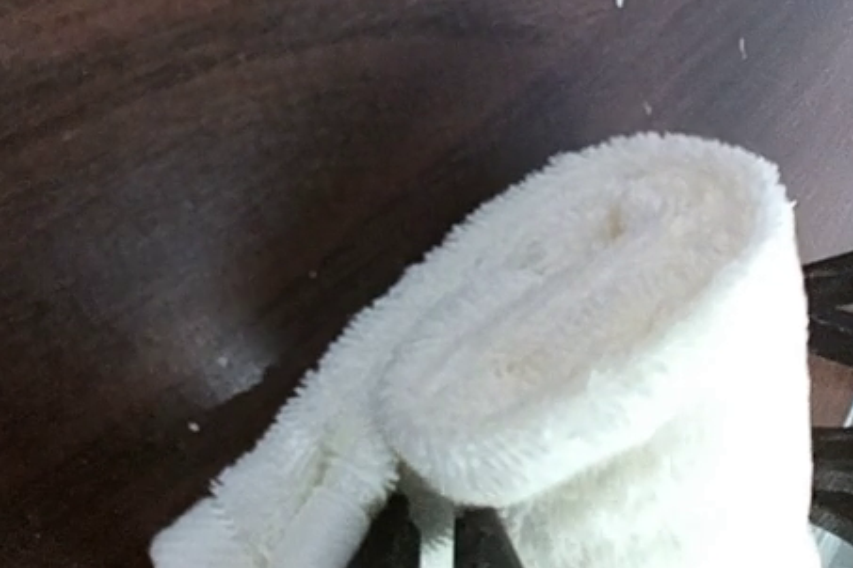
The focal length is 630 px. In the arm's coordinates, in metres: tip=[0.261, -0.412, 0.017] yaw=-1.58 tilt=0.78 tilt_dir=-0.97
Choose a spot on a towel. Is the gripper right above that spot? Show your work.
Towel: pixel (584, 369)
Going straight down, the gripper lands at: (436, 523)
Error right in the image ≈ -0.004 m
Error up in the image ≈ 0.033 m
Image right, in the arm's axes = (cos(yaw), sin(yaw)) = (cos(-1.58), sin(-1.58)) = (-0.009, -1.000)
Image up, in the arm's axes = (-sin(yaw), cos(yaw)) = (1.000, -0.009)
Move = error right * image right + error up * image up = -0.004 * (-0.009, -1.000) + 0.033 * (1.000, -0.009) = (0.033, 0.004) m
New position = tip + move = (0.261, -0.412) + (0.033, 0.004) = (0.294, -0.408) m
Distance to move = sqrt(0.033^2 + 0.004^2) = 0.033 m
Lined up (within 0.02 m)? 0.033 >= 0.02, so no
